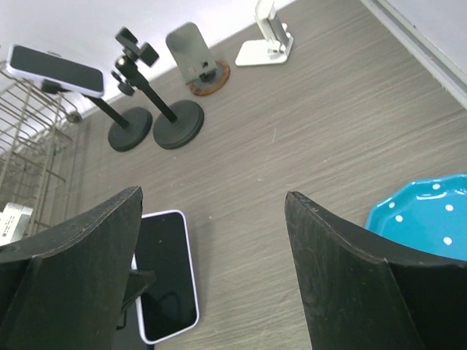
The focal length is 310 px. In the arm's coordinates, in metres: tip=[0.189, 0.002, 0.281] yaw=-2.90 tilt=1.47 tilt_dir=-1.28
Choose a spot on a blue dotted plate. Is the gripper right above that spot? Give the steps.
Blue dotted plate: at (422, 217)
Where the gripper would land: (321, 294)
Gap right in the image: about 0.125 m
Gap up in the image: about 0.069 m
Image right, in the arm's axes = (cos(yaw), sin(yaw)) = (cos(-2.90), sin(-2.90)) = (-0.971, -0.239)
Image up, in the arm's axes = (-sin(yaw), cos(yaw)) = (0.239, -0.971)
Move = gap right * image right + gap up * image up = 0.125 * (-0.971, -0.239) + 0.069 * (0.239, -0.971) = (-0.105, -0.097) m
Target = tip + move = (0.189, 0.002) + (-0.105, -0.097) = (0.084, -0.095) m
Length of the move = sqrt((-0.105)^2 + (-0.097)^2) = 0.143 m
Lined up (within 0.02 m)? 0.143 >= 0.02, so no
